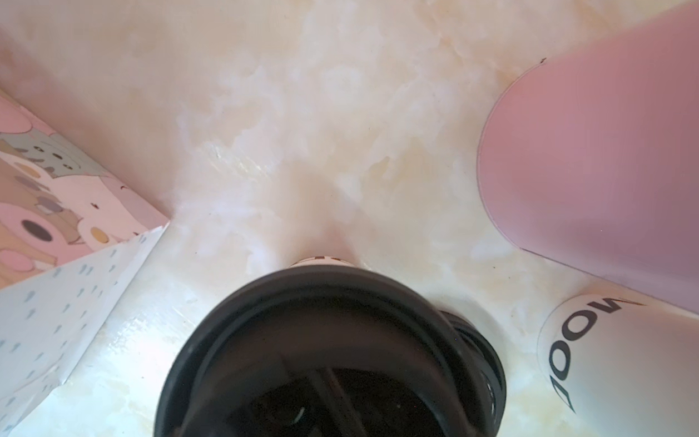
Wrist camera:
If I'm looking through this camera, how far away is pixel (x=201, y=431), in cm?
7.3 cm
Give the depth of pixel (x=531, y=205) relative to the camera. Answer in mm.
179 mm
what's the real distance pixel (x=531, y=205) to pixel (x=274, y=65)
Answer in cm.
14.2 cm
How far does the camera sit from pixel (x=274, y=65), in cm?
19.7 cm
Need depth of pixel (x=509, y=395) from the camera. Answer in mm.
238 mm
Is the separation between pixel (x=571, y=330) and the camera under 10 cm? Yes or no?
no
